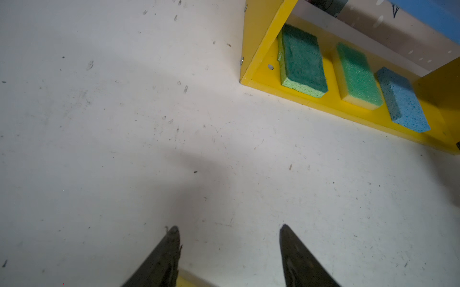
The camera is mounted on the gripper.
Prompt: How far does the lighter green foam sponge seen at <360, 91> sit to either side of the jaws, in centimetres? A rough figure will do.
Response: Estimate: 21 cm to the right.

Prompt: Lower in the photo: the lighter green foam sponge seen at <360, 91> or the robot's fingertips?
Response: In the photo, the robot's fingertips appear lower than the lighter green foam sponge seen at <360, 91>.

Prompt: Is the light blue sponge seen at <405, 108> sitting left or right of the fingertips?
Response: Right, judging by the image.

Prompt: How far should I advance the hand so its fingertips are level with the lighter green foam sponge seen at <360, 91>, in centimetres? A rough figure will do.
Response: Approx. 20 cm.

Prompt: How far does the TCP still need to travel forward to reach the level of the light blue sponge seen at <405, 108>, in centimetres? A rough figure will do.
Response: About 23 cm, forward only.

